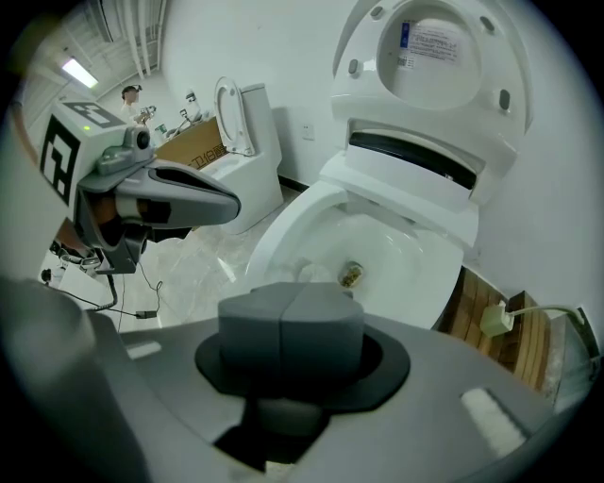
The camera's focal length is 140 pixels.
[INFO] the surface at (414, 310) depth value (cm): 19.5
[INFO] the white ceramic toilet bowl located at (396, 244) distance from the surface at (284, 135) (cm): 80.5
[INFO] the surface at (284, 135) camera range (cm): 71.8
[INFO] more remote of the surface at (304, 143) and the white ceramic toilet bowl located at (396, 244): surface at (304, 143)
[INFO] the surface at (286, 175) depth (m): 1.001
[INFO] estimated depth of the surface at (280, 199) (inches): 37.2
